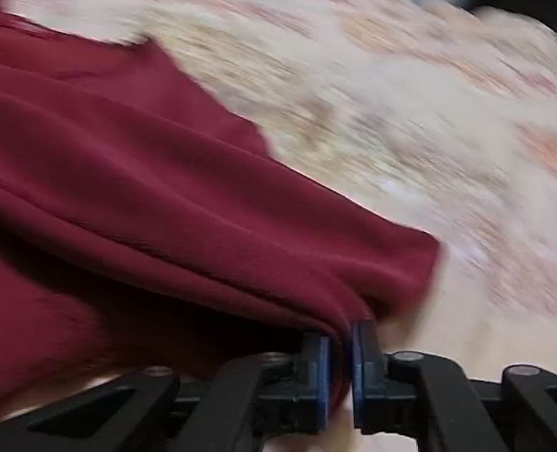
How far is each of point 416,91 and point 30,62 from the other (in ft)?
1.151

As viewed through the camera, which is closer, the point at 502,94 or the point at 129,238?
the point at 129,238

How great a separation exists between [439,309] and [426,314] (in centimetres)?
1.4

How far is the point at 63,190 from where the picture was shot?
16.0 cm

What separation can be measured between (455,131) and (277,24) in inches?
9.31

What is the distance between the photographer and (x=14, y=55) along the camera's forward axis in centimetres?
30.4

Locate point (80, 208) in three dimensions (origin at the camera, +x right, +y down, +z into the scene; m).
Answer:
(-0.061, -0.005, 0.157)

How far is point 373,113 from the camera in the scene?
0.421 metres

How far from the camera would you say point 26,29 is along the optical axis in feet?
1.115

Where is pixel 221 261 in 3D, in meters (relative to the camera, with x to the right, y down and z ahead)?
(-0.016, 0.010, 0.148)

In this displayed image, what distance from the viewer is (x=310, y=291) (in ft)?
0.484

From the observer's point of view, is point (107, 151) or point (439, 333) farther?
point (439, 333)

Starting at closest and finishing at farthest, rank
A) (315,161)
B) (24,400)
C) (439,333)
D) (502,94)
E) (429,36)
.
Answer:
(24,400), (439,333), (315,161), (502,94), (429,36)

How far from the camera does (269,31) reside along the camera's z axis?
520mm

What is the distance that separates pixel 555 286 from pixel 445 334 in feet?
0.353

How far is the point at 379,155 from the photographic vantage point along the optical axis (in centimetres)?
36.5

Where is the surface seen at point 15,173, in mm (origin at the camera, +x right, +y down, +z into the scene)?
(-90, -17, 165)

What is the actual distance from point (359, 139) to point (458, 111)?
0.524ft

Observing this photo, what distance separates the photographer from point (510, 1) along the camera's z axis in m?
3.584

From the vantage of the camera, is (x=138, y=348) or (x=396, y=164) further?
(x=396, y=164)

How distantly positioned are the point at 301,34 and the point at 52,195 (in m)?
0.456

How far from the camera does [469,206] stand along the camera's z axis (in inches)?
12.93

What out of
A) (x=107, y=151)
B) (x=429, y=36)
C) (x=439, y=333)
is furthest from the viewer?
(x=429, y=36)
